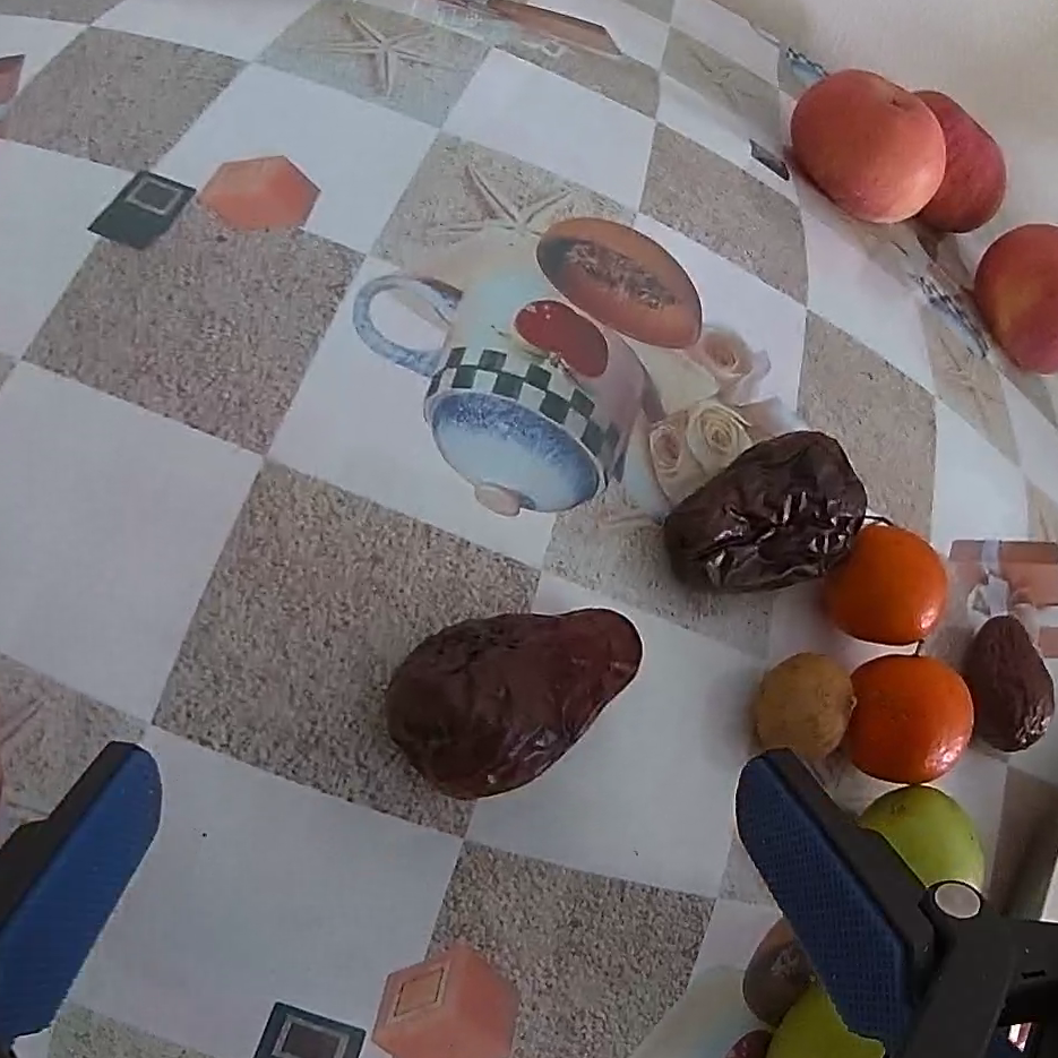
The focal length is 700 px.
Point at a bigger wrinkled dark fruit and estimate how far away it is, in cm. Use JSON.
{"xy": [490, 699], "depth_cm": 11.3}
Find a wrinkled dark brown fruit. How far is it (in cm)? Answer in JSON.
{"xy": [780, 516], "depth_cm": 15.3}
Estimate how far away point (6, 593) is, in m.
0.125
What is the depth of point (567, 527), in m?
0.164
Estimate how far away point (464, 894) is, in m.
0.132
